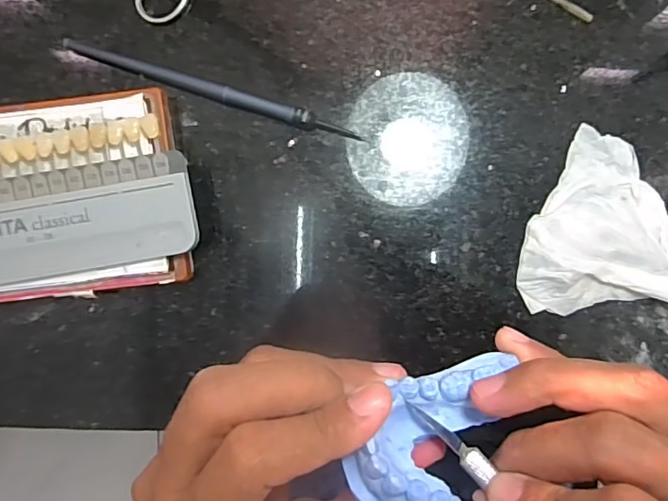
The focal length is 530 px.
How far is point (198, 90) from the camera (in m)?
0.269
